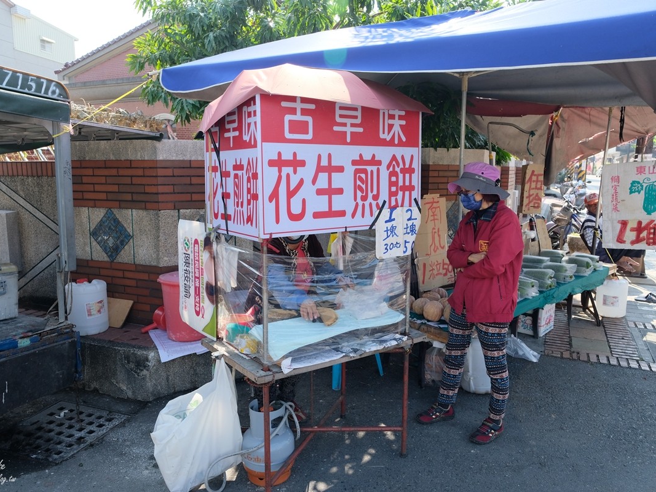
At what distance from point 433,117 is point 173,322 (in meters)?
3.35

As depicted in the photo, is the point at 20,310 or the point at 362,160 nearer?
the point at 362,160

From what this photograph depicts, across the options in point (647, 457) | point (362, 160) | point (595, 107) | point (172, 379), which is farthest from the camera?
point (595, 107)

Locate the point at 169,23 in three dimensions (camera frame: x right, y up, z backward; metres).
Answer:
(-2.46, 3.47, -7.29)

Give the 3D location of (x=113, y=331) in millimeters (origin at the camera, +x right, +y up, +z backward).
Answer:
(-2056, -816, -4480)

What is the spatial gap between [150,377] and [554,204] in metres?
15.6

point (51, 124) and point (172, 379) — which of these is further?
point (172, 379)

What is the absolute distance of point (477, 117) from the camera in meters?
5.64

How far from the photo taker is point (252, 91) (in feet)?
7.42

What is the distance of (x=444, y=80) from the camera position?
14.2 feet

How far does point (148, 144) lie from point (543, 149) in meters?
5.21

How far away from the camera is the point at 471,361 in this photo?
168 inches

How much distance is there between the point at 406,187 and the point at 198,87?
6.11 feet

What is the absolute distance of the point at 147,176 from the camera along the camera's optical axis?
14.2ft

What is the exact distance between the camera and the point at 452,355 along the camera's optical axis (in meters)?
3.72

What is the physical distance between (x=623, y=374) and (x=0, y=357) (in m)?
5.59

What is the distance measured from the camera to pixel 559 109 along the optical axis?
5595 mm

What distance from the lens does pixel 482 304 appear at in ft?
11.2

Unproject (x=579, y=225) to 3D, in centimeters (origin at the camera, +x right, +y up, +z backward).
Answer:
(557, 46, -1037)

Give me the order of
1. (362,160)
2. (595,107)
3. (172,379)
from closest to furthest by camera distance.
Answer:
(362,160) < (172,379) < (595,107)

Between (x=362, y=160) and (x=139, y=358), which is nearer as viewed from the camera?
(x=362, y=160)

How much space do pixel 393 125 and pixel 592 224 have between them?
5185 millimetres

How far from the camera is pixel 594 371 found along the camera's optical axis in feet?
16.1
